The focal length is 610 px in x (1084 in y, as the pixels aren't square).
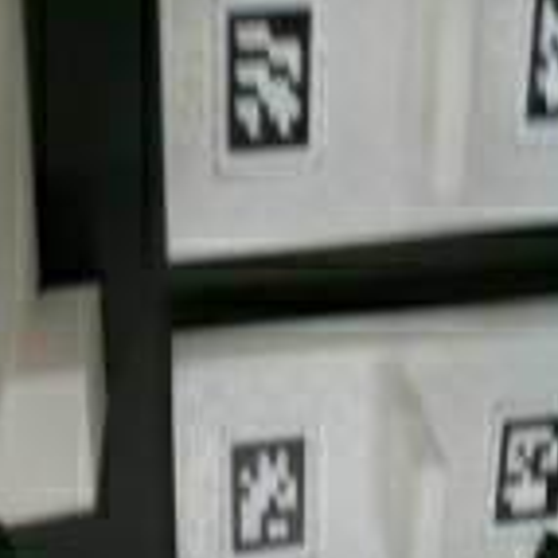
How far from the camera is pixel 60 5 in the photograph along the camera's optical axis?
0.144m

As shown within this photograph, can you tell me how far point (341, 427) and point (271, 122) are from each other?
0.052 m

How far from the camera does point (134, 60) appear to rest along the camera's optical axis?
0.150 metres

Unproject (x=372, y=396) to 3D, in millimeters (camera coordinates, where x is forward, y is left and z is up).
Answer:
(169, -25, -18)

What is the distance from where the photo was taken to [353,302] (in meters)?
0.173

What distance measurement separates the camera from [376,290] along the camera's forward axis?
17.3cm

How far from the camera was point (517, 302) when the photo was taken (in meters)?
0.181

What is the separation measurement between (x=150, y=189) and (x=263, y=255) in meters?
0.032

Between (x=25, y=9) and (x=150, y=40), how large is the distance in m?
0.029

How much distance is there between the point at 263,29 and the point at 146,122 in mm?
33

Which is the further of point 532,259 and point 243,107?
point 532,259

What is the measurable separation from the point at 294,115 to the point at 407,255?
4.4cm

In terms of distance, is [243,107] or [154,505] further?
[154,505]

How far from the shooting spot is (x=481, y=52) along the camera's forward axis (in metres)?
0.153

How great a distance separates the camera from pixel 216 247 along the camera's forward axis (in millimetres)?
151

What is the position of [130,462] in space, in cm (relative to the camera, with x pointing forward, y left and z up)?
(17.2, 4.2, -2.9)

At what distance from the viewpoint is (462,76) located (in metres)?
0.136

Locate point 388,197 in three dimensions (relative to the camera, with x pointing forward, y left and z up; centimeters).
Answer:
(15.6, -2.7, 1.2)

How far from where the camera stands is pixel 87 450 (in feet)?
0.447

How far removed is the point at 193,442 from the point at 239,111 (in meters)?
0.051
